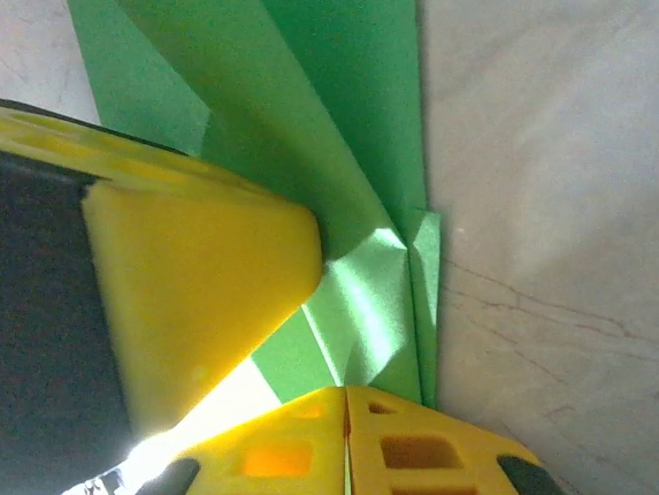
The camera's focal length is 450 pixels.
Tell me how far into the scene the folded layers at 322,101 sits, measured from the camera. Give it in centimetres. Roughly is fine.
7 centimetres
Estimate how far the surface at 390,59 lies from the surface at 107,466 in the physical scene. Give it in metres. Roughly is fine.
0.07 metres
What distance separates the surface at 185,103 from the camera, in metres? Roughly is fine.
0.10 metres
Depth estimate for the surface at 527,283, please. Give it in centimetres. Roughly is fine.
6 centimetres
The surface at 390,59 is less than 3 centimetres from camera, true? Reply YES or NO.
NO
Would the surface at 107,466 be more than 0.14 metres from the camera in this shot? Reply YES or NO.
NO
